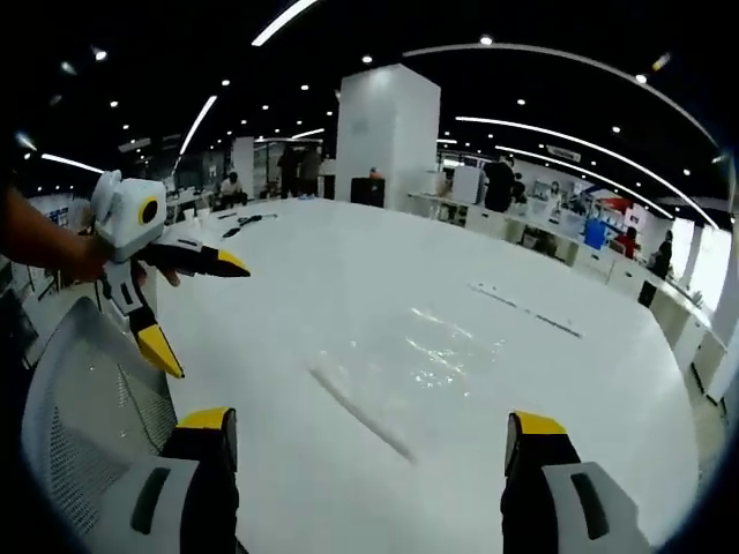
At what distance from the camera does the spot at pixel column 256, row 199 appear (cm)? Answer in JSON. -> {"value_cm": 531.1}
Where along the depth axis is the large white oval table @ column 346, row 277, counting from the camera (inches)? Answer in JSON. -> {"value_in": 20.6}
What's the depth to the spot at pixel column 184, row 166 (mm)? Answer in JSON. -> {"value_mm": 3870}
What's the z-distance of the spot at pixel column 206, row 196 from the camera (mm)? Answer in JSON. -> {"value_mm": 3889}
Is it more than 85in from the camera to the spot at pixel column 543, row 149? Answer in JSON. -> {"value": true}
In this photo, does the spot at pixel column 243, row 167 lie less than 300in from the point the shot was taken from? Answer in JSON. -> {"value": true}
